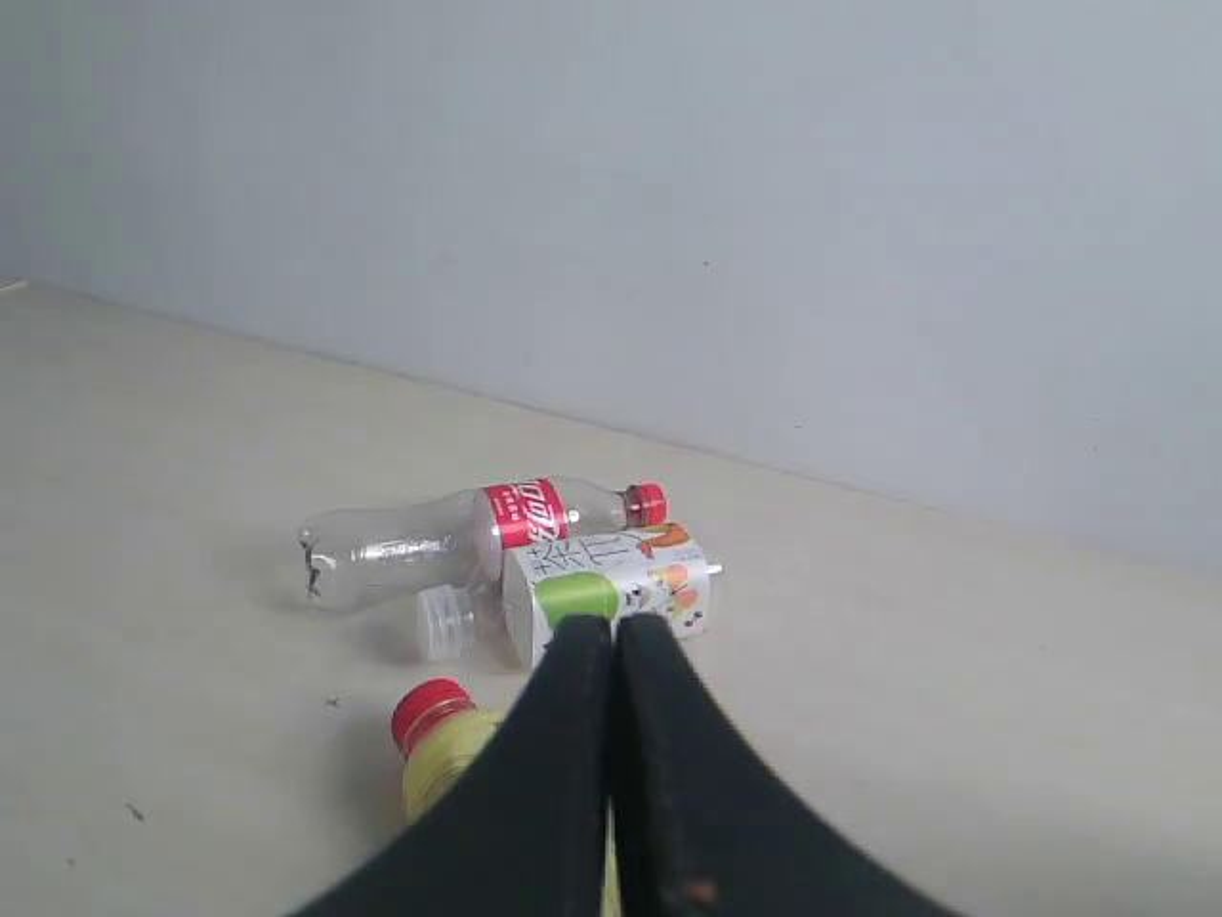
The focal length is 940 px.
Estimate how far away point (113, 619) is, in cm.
56.0
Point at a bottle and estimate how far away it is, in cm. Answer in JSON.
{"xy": [367, 554], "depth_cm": 57.6}
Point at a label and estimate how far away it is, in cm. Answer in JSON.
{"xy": [527, 507], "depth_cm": 59.4}
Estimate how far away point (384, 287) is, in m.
0.848
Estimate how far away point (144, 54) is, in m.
0.830
